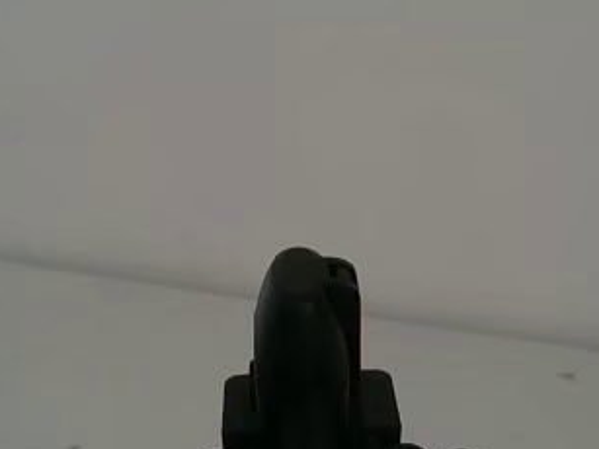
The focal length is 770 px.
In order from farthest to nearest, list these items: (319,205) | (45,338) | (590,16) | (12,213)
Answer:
(12,213), (319,205), (45,338), (590,16)

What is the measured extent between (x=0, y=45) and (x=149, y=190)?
5.33 inches

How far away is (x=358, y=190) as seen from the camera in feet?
1.64

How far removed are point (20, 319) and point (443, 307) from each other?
0.28m

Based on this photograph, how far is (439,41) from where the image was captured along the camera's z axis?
0.45 metres

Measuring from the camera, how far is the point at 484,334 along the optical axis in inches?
20.64

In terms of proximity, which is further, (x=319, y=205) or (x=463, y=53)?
(x=319, y=205)

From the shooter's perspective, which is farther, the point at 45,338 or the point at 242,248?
the point at 242,248

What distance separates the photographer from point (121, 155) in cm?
52.2

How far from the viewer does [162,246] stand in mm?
548

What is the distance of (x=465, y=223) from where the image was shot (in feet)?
1.62

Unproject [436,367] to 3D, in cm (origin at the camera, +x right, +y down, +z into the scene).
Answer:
(8.1, 8.6, 45.8)

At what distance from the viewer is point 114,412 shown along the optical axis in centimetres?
40.6

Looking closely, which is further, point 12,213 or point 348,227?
point 12,213

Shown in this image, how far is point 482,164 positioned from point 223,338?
19.2cm

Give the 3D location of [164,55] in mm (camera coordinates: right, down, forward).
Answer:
(-85, -106, 483)

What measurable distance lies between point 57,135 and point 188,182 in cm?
9.6

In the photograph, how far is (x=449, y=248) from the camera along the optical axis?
504 mm

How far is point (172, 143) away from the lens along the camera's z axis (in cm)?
51.0

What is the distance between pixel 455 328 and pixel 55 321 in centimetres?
26.6

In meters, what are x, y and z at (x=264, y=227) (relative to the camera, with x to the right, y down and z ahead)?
(-0.024, 0.002, 0.526)

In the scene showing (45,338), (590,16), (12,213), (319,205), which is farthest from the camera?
(12,213)

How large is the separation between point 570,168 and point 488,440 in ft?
0.56
